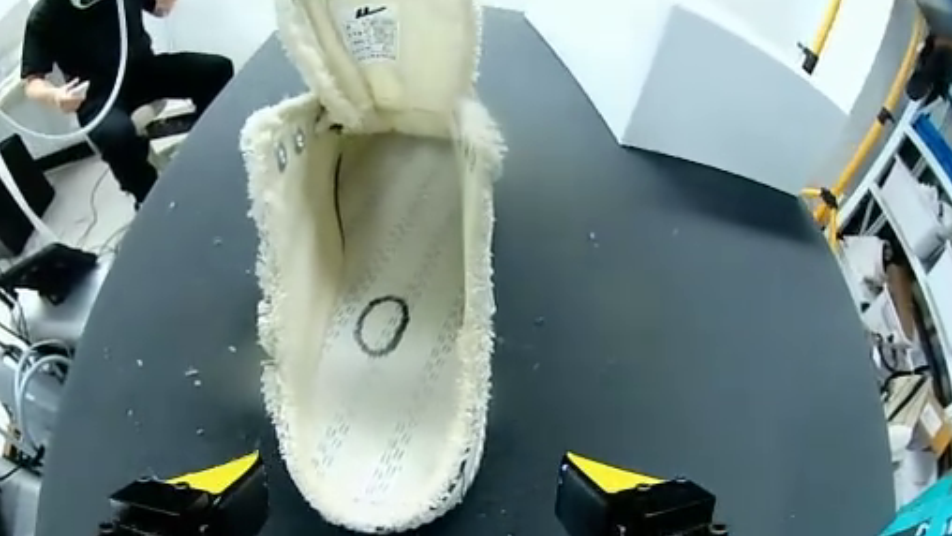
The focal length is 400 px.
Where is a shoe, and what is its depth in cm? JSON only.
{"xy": [373, 283], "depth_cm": 19.2}
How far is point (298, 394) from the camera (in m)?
0.13
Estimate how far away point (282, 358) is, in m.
0.12
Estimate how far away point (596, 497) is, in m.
0.08
